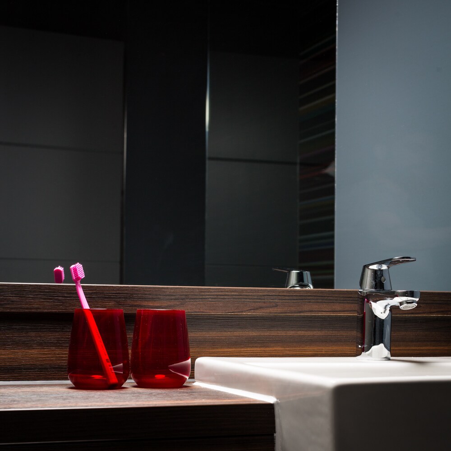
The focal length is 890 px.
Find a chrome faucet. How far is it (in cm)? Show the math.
Pixel: (380, 307)
Edges: (371, 358), (388, 258)
Span in the image = sqrt((388 - 371)^2 + (358 - 258)^2) = 101 px
True span: about 16.0 cm
Distance from the camera = focal length * true span / span in the image = 890 * 16.0 / 101 = 141.0 cm
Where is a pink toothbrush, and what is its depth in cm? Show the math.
Pixel: (93, 325)
Edges: (73, 264), (112, 384)
Span in the image = sqrt((112 - 73)^2 + (384 - 264)^2) = 126 px
True span: about 17.3 cm
Distance from the camera = focal length * true span / span in the image = 890 * 17.3 / 126 = 122.2 cm
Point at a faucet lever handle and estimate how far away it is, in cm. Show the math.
Pixel: (380, 273)
Edges: (360, 286), (414, 257)
Span in the image = sqrt((414 - 360)^2 + (286 - 257)^2) = 61 px
True span: about 9.7 cm
Distance from the camera = focal length * true span / span in the image = 890 * 9.7 / 61 = 141.5 cm
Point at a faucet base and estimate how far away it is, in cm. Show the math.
Pixel: (376, 353)
Edges: (357, 356), (389, 352)
Span in the image = sqrt((389 - 357)^2 + (356 - 352)^2) = 32 px
True span: about 5.1 cm
Distance from the camera = focal length * true span / span in the image = 890 * 5.1 / 32 = 141.8 cm
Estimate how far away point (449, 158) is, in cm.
159.0
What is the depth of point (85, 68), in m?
1.43
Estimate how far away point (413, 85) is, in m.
1.64
